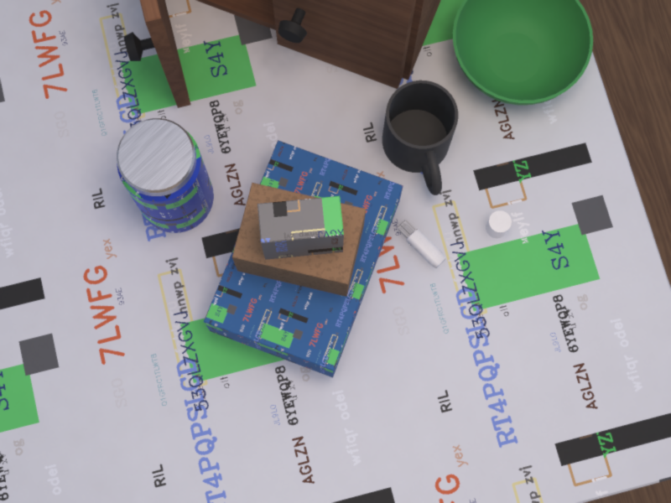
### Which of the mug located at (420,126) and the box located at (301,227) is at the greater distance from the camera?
mug

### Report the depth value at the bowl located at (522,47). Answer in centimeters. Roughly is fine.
115

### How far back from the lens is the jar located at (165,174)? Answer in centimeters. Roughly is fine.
97

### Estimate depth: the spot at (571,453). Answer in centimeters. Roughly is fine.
106

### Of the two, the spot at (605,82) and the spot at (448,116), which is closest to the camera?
spot at (448,116)

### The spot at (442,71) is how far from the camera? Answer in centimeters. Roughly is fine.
114

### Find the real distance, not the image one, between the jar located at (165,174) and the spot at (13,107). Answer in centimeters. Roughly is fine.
26

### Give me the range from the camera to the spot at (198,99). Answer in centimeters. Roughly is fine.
113

